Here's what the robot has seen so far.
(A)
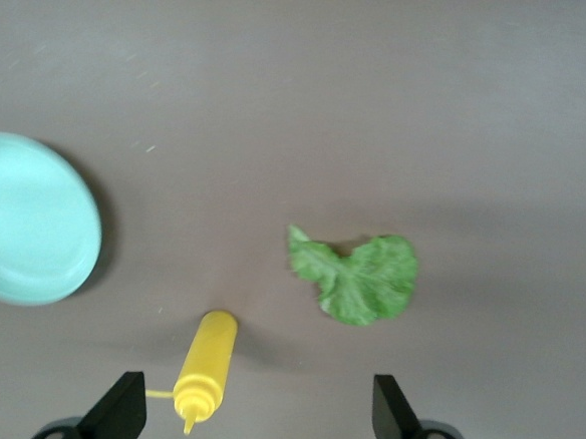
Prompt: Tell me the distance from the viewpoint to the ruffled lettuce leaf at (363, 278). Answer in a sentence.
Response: Along the camera's viewing axis, the ruffled lettuce leaf at (363, 278) is 18.2 in out.

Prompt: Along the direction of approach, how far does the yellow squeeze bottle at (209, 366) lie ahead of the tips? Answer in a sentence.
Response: The axial distance from the jaws to the yellow squeeze bottle at (209, 366) is 8.6 in.

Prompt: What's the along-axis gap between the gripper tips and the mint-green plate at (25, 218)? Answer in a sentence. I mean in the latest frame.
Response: Looking down the gripper's axis, the fingertips are behind the mint-green plate at (25, 218) by 12.2 in.

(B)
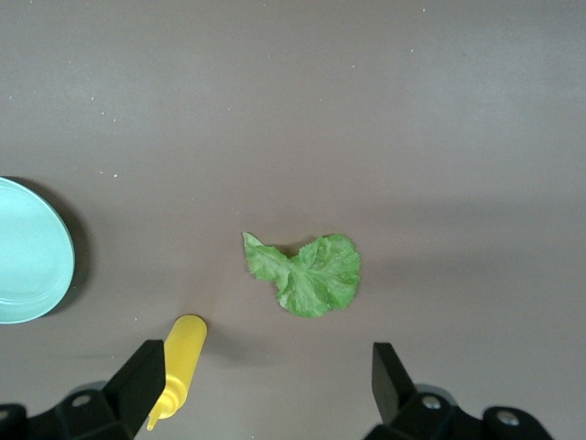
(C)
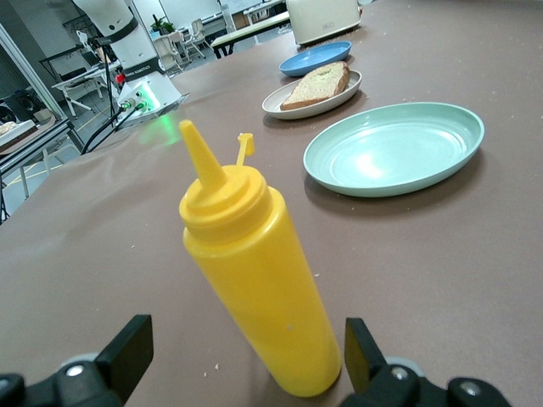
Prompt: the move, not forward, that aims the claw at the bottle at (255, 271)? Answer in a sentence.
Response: The end effector points straight at the bottle at (255, 271) after shifting 0.1 in to the right and 1.4 in up.

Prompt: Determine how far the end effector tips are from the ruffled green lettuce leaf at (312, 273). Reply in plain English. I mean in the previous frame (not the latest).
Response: Straight-line range from the fingertips to the ruffled green lettuce leaf at (312, 273): 12.3 in.

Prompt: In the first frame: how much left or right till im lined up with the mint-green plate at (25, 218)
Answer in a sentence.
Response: The sideways correction needed to align the end effector with the mint-green plate at (25, 218) is 11.9 in to the left.

